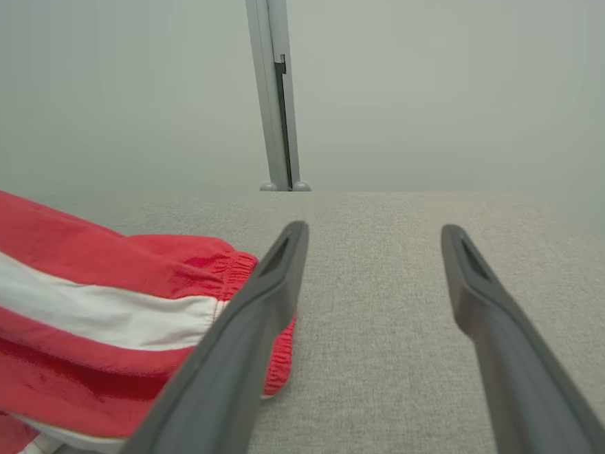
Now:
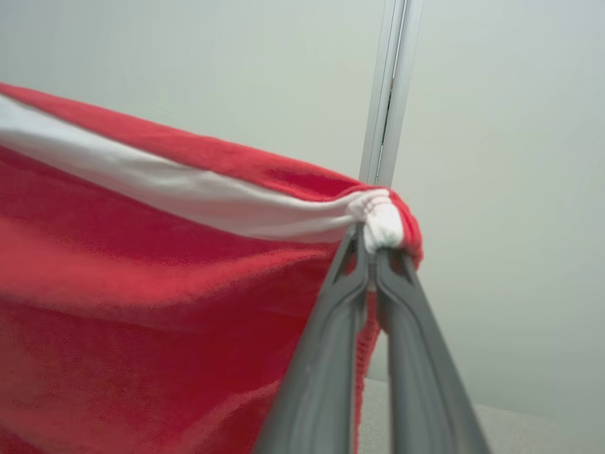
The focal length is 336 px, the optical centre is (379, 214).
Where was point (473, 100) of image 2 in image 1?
out of view
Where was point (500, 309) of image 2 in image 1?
[430, 121]
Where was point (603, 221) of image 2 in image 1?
out of view
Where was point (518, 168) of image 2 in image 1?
out of view
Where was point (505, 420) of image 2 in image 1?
[433, 199]
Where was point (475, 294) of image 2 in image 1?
[403, 110]
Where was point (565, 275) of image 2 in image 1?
[490, 70]
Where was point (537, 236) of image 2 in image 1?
[458, 29]
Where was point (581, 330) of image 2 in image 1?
[509, 126]
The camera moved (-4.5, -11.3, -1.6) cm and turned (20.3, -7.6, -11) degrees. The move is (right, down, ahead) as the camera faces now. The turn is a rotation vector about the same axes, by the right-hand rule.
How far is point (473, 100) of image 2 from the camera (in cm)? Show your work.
Same point in image 1: out of view, so can't triangulate
Depth by eye ≈ 64.4 cm
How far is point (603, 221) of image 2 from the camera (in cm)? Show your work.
Same point in image 1: out of view, so can't triangulate
Depth by eye ≈ 63.2 cm
